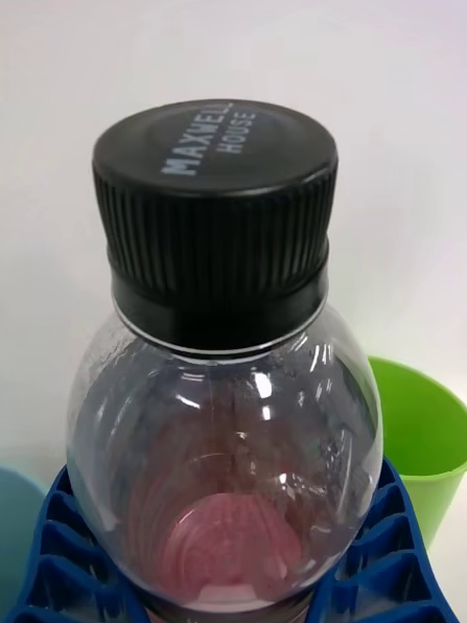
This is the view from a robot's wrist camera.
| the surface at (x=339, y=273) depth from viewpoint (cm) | 38.3 |
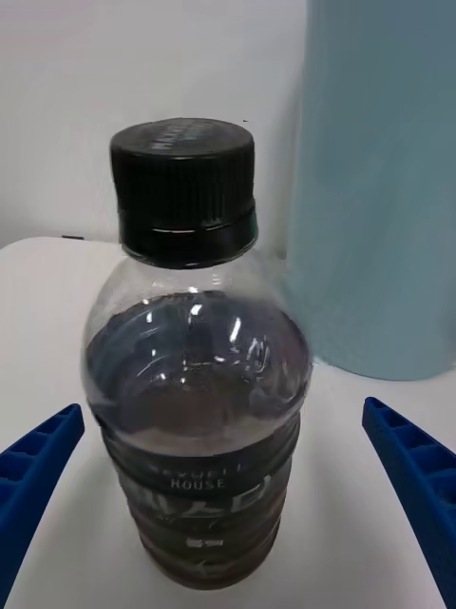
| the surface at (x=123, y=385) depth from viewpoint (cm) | 9.2 |
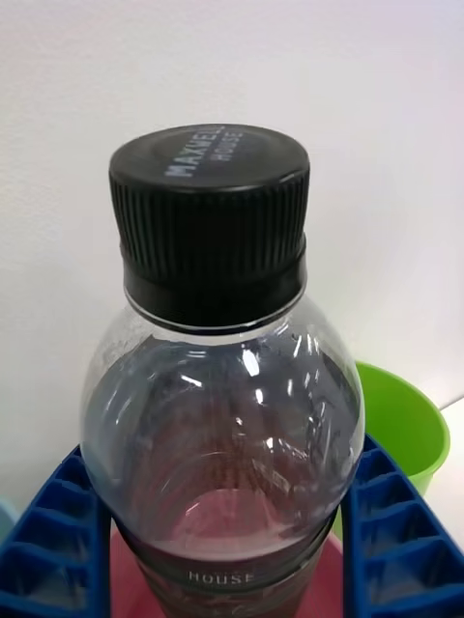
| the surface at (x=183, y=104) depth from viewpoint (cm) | 24.3 |
